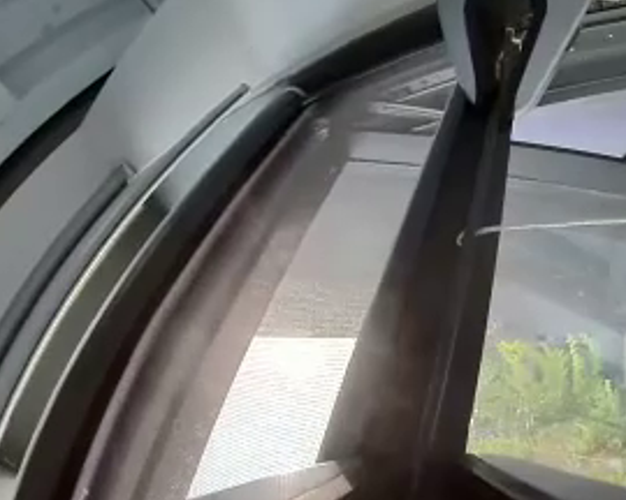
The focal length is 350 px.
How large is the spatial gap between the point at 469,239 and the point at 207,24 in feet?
1.981

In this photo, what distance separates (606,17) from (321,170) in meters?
0.399

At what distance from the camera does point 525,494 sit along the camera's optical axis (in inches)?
2.29

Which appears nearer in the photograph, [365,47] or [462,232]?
[462,232]

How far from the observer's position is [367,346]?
12.1 centimetres

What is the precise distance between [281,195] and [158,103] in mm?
478

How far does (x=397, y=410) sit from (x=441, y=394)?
16 mm

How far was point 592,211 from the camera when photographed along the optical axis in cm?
36.0

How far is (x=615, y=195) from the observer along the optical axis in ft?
1.174

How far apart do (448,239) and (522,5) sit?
182 millimetres

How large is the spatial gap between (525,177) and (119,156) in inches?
39.17

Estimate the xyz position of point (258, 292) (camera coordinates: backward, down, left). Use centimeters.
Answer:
(-40.2, 4.7, 6.1)

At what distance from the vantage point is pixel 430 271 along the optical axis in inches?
5.12

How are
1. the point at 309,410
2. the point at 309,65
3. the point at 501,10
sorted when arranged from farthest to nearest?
the point at 309,65, the point at 309,410, the point at 501,10

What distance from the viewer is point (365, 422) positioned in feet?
0.356

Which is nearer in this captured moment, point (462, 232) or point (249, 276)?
point (462, 232)

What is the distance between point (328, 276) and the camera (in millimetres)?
410

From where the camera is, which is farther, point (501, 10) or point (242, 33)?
point (242, 33)

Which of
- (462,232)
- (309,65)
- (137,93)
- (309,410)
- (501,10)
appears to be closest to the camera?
(462,232)

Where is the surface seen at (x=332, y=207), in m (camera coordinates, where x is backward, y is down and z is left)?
(-0.485, -0.059, -0.026)

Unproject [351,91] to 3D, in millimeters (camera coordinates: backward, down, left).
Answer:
(-469, -219, -44)

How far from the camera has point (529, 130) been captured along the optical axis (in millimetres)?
402

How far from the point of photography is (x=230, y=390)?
13.85 inches
